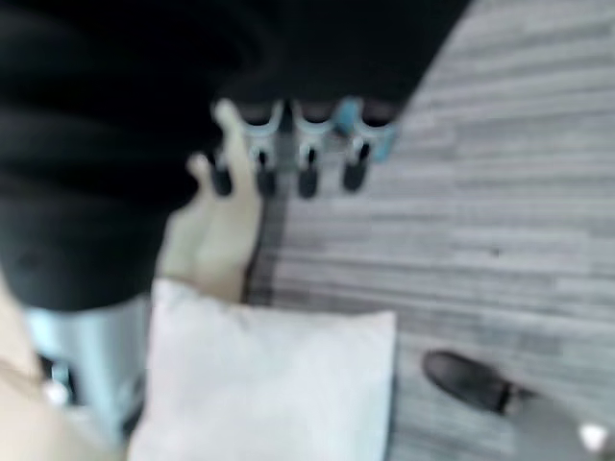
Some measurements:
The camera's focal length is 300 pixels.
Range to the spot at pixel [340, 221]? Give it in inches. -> It's roughly 26.5 in from the lens.
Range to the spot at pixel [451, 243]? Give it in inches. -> It's roughly 22.7 in from the lens.
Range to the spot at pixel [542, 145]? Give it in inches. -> It's roughly 22.1 in from the lens.
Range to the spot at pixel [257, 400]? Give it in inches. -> It's roughly 14.9 in from the lens.
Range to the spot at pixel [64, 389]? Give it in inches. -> It's roughly 4.1 in from the lens.
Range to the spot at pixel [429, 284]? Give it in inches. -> It's roughly 22.6 in from the lens.
